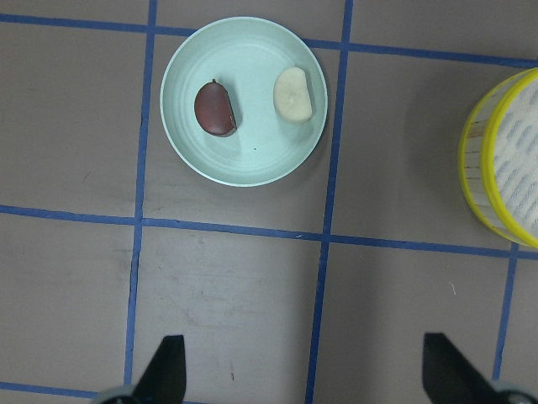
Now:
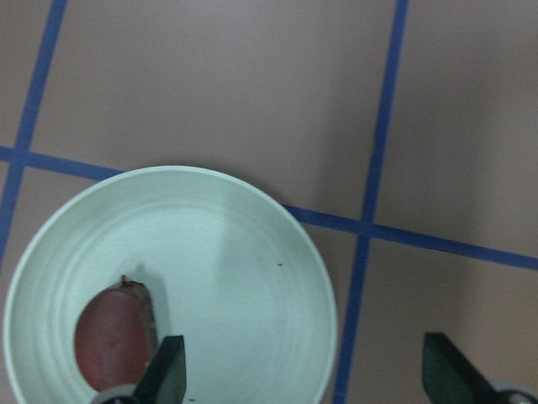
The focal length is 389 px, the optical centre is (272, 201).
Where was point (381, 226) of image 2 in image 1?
[354, 45]
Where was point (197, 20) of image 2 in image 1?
out of view
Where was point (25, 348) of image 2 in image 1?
[171, 121]
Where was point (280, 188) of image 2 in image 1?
[292, 29]
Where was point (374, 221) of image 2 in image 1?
[350, 43]
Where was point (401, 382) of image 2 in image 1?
[373, 135]
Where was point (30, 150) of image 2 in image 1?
[156, 24]
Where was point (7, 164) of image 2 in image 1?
[145, 34]
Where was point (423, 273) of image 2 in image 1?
[382, 70]
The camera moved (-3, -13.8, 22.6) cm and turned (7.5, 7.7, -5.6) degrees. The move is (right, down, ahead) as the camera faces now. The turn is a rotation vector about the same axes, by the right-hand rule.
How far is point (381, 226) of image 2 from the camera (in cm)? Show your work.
Same point in image 1: (354, 45)
Lens distortion: small
Corrected for the turn = (354, 45) rotated by (-7.5, -7.7, 5.6) degrees = (310, 110)
Shift in y = 110 − 226 = -116 px
Pixels from centre = 110 − 201 = -91 px
Depth = (focal length × move down − pixels from centre × move ahead) ÷ shift = (389 × (-13.8) − (-91) × 22.6) ÷ (-116) = (-5368.2 − (-2056.6)) ÷ (-116) = -3311.6 ÷ (-116) = 28.5 cm
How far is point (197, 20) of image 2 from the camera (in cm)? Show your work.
Same point in image 1: out of view, so can't triangulate
Depth by eye ≈ 27.6 cm
